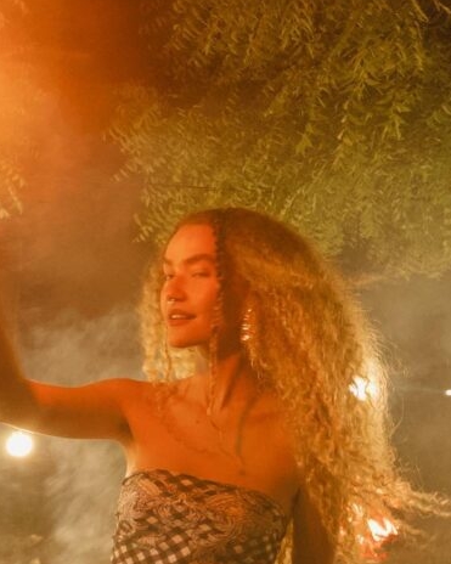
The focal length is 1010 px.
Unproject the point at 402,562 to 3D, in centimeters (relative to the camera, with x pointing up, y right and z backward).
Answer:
(-328, 209, -1163)

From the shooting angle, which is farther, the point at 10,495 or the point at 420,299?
the point at 420,299

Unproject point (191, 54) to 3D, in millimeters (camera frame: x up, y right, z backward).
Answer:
(1345, -206, -6214)

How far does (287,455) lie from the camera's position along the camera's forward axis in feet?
8.48

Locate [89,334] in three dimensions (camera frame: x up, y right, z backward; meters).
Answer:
(-0.72, -1.84, -13.64)

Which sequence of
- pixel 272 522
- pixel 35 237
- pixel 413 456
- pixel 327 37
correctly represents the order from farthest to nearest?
1. pixel 413 456
2. pixel 35 237
3. pixel 327 37
4. pixel 272 522

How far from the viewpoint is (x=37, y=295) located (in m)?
13.4

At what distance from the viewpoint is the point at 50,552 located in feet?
36.3

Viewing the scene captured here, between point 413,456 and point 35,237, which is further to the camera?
point 413,456

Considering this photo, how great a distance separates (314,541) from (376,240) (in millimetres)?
5157

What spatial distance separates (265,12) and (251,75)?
46cm

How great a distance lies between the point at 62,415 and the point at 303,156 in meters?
3.67

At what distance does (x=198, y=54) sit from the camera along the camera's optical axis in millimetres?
6155

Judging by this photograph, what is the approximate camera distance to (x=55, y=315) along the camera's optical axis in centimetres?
1367

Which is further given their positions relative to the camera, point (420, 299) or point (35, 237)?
point (420, 299)

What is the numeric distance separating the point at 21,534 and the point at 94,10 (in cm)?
703

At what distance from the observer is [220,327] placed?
2.69 m

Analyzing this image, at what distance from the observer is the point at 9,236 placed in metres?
10.1

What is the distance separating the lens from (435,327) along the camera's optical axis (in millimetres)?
20821

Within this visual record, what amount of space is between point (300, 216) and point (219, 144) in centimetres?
67

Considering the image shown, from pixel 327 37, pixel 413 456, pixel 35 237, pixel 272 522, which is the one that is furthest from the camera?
pixel 413 456

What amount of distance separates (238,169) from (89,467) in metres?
7.50

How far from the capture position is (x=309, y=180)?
19.8 ft
